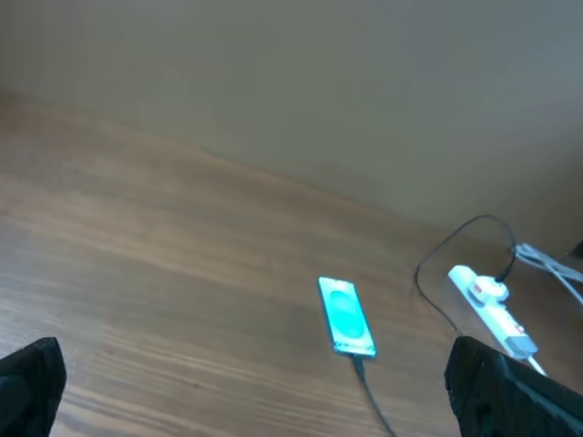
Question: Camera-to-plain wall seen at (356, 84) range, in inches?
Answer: 31.6

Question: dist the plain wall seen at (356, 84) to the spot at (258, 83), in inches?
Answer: 7.8

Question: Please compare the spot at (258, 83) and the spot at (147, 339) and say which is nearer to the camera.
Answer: spot at (147, 339)

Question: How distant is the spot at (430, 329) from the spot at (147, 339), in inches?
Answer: 18.6

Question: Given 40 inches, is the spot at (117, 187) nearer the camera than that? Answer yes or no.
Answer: yes

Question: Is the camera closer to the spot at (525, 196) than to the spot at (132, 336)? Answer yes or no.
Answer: no

